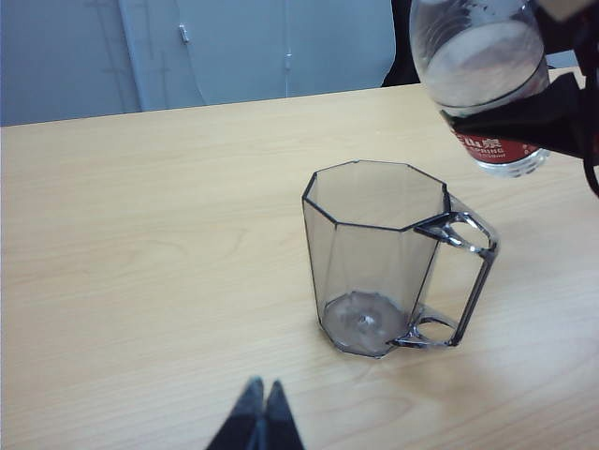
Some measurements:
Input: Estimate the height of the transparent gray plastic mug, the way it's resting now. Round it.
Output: ~10 cm.
